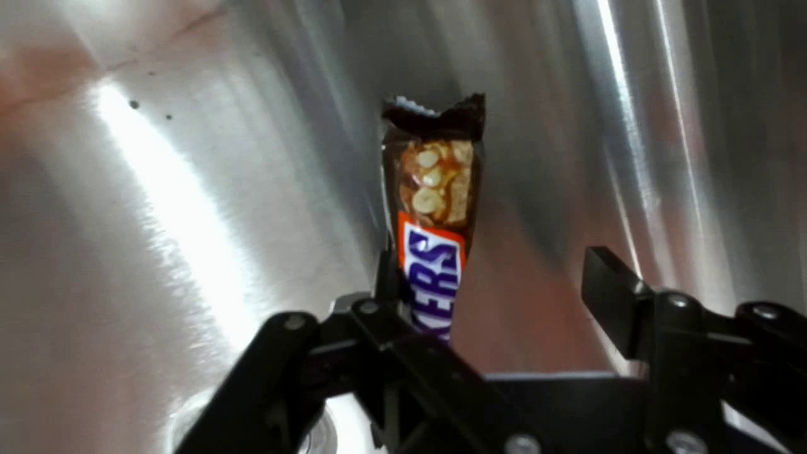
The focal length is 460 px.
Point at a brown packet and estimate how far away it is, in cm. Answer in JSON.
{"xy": [432, 139], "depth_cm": 13.5}
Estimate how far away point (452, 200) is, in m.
0.138
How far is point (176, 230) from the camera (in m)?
0.159
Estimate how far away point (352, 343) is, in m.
0.108
